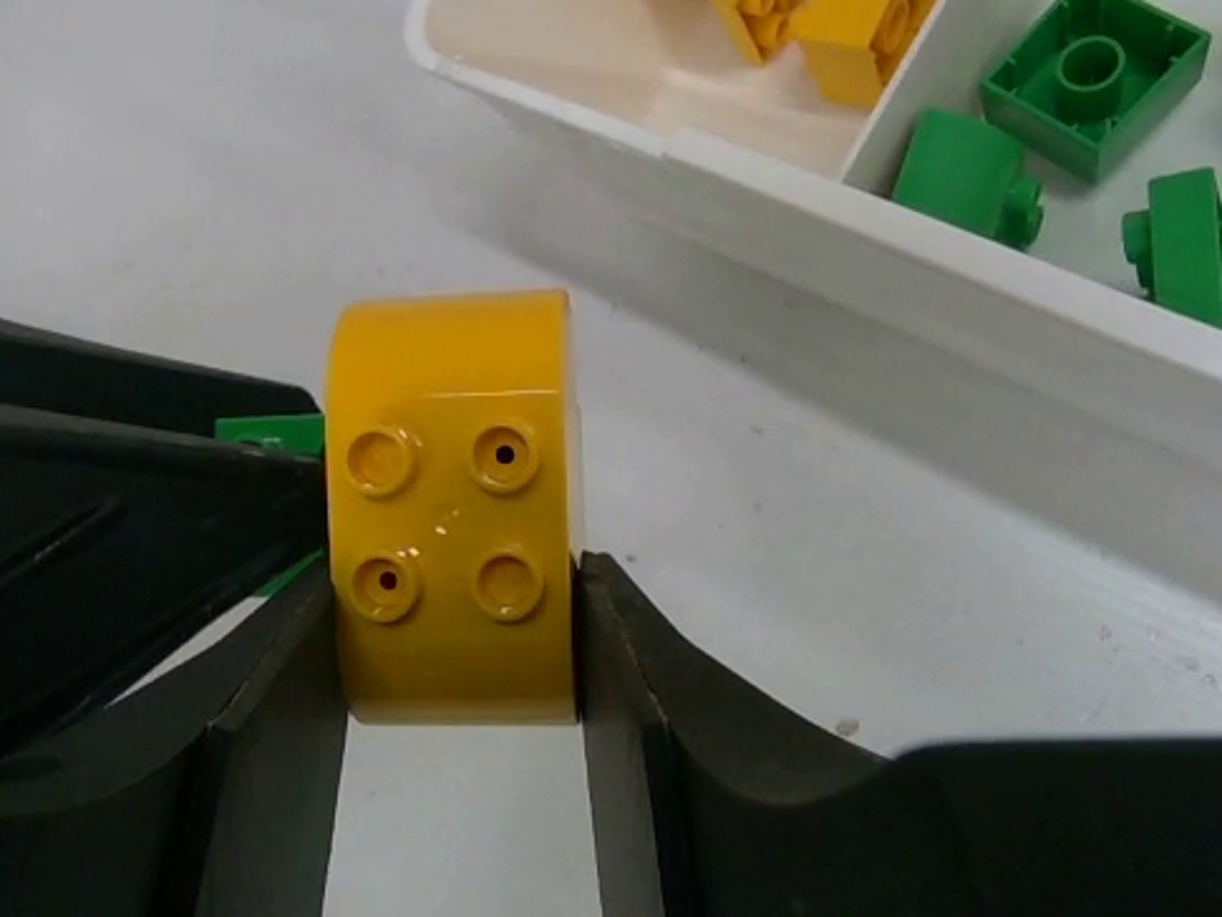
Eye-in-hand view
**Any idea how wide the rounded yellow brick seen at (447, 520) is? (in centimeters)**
3.2 cm.

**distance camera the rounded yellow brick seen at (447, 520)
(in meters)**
0.126 m.

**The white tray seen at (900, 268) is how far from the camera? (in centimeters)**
17.6 cm.

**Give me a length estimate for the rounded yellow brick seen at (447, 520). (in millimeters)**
57 mm.

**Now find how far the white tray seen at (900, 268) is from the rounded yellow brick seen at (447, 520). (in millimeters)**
101 mm.

